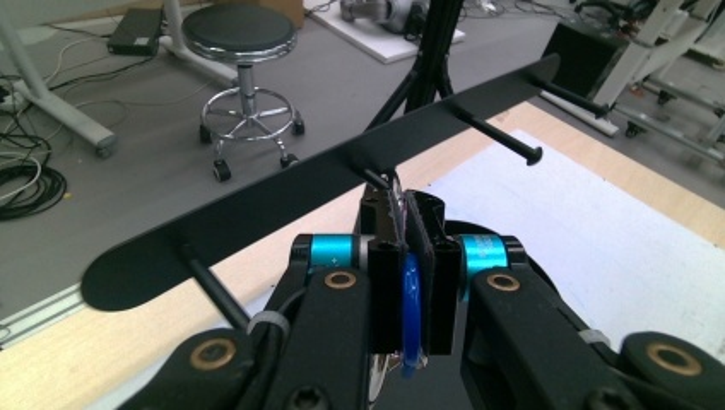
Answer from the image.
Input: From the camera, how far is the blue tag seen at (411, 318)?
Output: ~8 centimeters.
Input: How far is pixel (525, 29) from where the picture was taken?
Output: ~262 centimeters.
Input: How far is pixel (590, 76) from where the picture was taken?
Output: ~176 centimeters.
